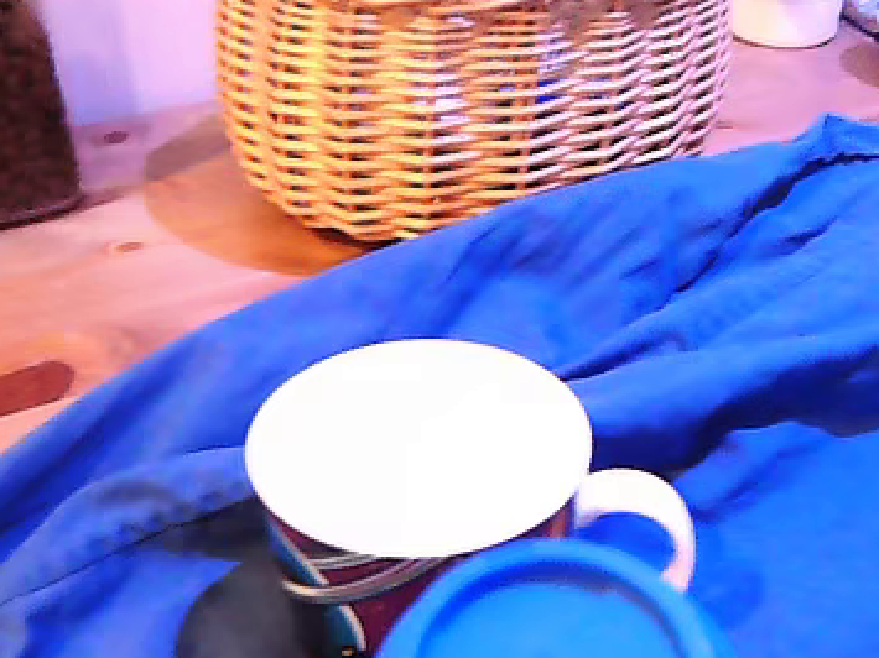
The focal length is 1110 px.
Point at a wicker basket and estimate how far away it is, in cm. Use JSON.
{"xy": [397, 100], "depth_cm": 41.9}
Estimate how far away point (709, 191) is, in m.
0.455
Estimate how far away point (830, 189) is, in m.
0.490
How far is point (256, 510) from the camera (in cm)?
32.2
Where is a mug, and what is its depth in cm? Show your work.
Pixel: (414, 456)
Endpoints: (281, 567), (590, 439)
Span in the image = √((590 − 281)² + (567 − 439)²) = 334 px
Actual span ≈ 7.8 cm
Distance from the camera = focal length × actual span / span in the image = 1110 × 7.8 / 334 = 25.9 cm
